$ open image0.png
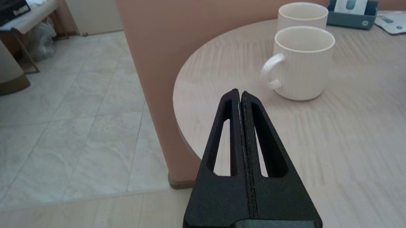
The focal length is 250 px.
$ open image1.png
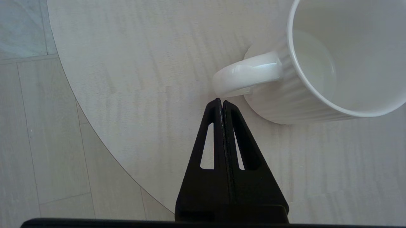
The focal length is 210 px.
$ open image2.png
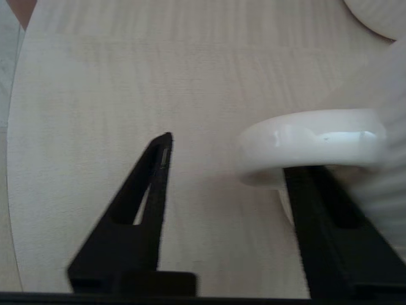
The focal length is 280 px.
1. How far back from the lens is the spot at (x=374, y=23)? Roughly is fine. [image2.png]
~20 cm
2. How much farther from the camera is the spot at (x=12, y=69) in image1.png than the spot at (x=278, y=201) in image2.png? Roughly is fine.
72 cm
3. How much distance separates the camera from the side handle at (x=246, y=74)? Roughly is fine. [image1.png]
~12 cm
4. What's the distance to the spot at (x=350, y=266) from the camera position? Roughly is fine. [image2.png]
~7 cm
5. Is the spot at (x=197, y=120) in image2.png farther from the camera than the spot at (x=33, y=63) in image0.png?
no
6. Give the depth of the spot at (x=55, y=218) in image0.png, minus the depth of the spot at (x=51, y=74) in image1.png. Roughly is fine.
29 cm
